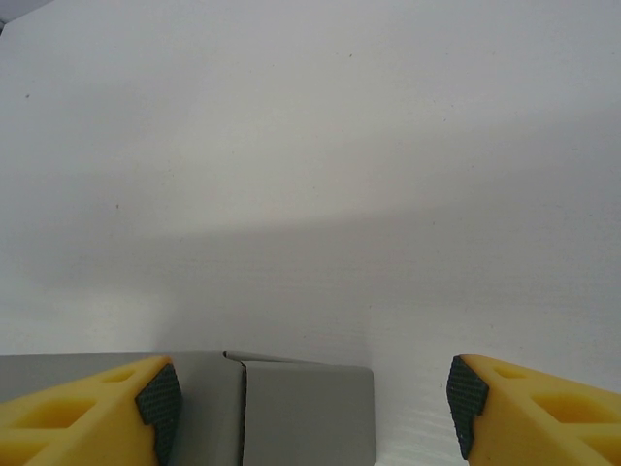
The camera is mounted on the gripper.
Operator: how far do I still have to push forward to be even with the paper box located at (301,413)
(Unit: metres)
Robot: 0.010 m
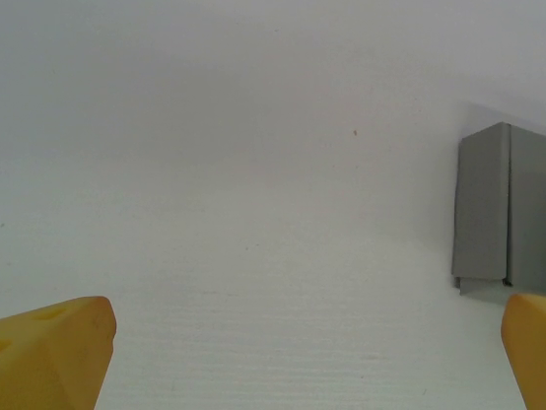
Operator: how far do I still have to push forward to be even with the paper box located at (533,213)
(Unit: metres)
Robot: 0.122 m
